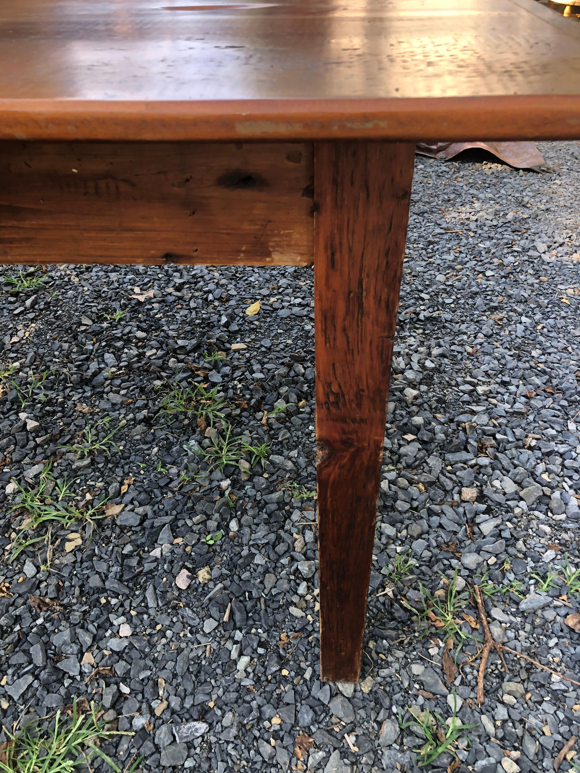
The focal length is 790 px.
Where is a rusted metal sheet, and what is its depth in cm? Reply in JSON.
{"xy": [498, 149], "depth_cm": 281.6}
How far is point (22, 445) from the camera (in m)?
1.598
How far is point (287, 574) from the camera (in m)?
1.373
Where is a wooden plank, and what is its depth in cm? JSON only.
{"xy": [353, 370], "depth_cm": 89.5}
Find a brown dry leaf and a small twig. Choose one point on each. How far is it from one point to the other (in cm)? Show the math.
Brown dry leaf: at (448, 662), depth: about 125.5 cm
Small twig: at (486, 647), depth: about 127.3 cm
Offset in the image plane: about 6.6 cm
Depth offset = 127.3 - 125.5 = 1.8 cm
Total distance = sqrt(offset in the image plane^2 + depth offset^2) = sqrt(6.6^2 + 1.8^2) = 6.8 cm
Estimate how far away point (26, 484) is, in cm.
152.0
